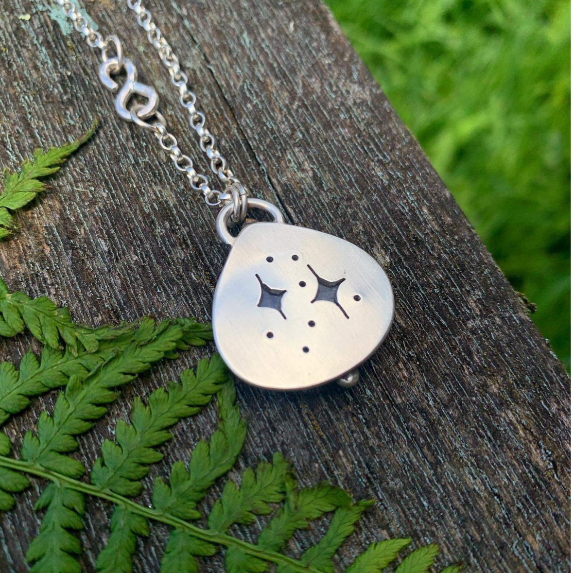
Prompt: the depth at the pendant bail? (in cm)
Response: 11.1

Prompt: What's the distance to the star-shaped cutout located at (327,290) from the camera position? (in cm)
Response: 10.5

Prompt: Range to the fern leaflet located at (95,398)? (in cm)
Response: 9.7

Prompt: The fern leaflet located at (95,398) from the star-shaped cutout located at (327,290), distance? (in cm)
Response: 3.3

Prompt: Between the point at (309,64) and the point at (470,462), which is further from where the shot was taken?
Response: point at (309,64)

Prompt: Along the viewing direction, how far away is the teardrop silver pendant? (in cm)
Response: 10.4

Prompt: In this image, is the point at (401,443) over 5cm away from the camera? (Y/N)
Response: Y

